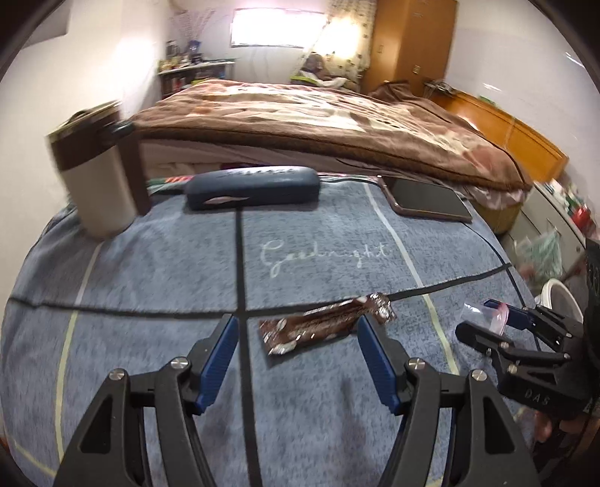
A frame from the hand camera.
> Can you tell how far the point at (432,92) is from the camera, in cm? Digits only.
135.7
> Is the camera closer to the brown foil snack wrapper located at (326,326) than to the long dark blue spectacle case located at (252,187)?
yes
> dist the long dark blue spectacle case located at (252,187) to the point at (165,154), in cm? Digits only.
37.2
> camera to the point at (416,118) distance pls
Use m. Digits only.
1.174
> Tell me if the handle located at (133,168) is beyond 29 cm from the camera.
no
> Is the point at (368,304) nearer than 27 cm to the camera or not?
yes
